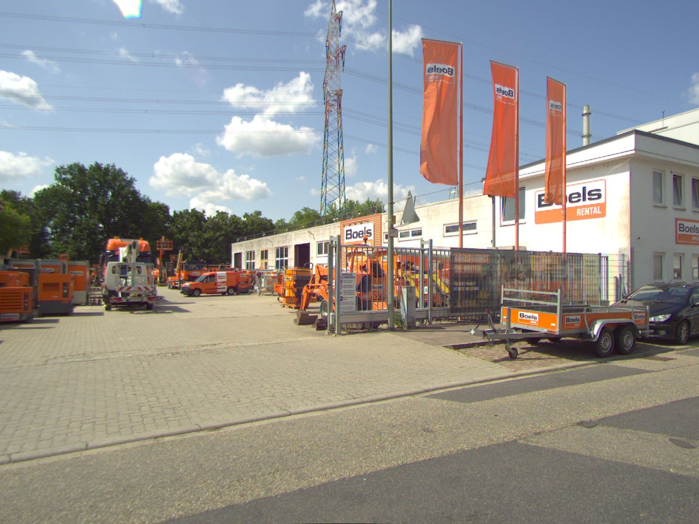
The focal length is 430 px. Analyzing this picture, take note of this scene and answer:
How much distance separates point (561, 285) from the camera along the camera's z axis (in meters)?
14.3

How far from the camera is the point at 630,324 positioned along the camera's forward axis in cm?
911

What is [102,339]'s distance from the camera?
11.5 m

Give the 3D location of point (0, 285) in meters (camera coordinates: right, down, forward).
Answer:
(-12.61, 0.82, 15.41)

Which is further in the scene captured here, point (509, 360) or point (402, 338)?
point (402, 338)

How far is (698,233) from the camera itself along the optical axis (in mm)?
18225

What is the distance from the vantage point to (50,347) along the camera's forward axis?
10.2 m

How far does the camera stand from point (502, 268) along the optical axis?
12959mm

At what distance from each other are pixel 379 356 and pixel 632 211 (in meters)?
13.1

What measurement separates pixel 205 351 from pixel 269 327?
4.43 m

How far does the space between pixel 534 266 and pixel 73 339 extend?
13.6 meters

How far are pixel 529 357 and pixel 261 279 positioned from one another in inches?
1291

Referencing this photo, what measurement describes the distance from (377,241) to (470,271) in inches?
689

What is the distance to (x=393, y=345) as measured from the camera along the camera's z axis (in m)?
9.31

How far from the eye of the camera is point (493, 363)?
26.5 ft

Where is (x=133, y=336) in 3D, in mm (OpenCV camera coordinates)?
(-5983, 1992, 11847)

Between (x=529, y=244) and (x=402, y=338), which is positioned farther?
(x=529, y=244)

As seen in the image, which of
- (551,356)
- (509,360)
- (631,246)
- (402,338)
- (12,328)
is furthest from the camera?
(631,246)

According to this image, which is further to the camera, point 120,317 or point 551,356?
point 120,317

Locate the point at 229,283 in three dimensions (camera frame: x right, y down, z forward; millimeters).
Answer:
(-9624, 1638, 34384)

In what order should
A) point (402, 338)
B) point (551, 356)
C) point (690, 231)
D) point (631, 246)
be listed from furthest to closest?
point (690, 231), point (631, 246), point (402, 338), point (551, 356)

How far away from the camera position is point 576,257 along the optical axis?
14.6 m

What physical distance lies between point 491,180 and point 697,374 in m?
8.33
